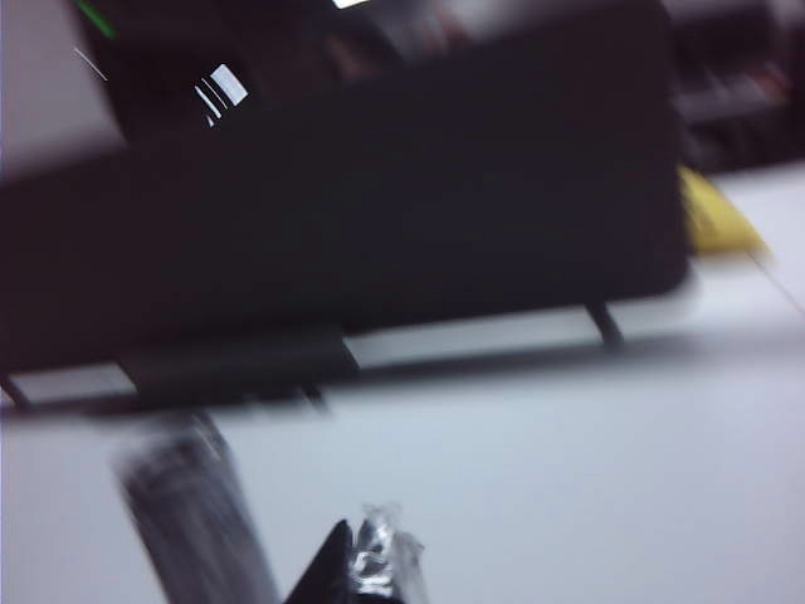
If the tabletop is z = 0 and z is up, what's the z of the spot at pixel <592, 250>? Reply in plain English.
It's 0.103 m up.
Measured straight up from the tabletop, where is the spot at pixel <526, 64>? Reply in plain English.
Its height is 0.308 m.
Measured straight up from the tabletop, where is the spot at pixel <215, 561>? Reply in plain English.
Its height is 0.081 m.
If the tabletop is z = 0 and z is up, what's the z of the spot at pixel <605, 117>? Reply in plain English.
Its height is 0.240 m.
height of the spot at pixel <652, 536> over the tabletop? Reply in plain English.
It's 0.000 m up.
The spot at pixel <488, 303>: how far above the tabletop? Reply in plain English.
Its height is 0.056 m.
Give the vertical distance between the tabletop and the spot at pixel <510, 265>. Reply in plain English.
Its height is 0.099 m.
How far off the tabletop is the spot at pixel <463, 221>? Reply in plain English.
It's 0.160 m up.
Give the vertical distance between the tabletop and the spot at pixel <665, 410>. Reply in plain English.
Its height is 0.000 m.
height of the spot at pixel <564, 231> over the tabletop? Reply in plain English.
It's 0.130 m up.
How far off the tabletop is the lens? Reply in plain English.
It's 0.281 m up.
